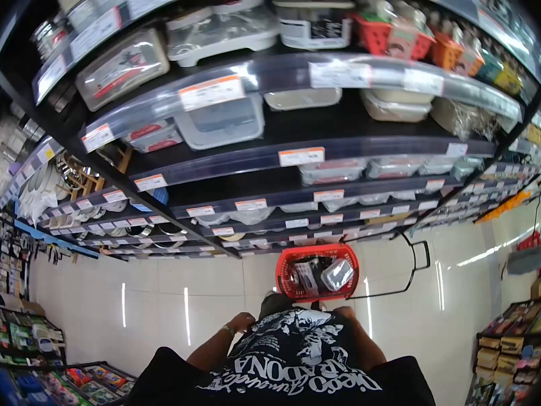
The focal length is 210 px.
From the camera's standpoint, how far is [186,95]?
0.26m

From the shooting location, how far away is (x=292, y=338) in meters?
0.34

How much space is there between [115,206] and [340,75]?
92.0 cm

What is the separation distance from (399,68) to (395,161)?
322 mm

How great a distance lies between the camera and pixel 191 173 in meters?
0.48

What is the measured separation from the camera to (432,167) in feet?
1.78

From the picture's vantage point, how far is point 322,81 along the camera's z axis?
25.6 centimetres

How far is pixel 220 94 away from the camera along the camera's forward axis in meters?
0.27

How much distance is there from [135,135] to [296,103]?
400 millimetres

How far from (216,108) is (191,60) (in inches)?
6.08

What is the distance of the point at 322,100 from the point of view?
44.3cm

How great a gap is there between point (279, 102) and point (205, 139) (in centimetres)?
19.4

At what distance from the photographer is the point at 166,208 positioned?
65.9cm

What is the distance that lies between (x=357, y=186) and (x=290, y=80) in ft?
1.54

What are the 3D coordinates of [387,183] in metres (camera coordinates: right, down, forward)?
(0.420, -0.070, 0.661)

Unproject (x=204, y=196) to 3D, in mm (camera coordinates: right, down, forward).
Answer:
(-248, -24, 754)

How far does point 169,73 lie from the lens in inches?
11.86

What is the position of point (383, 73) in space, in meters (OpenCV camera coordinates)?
(0.173, -0.198, 0.238)
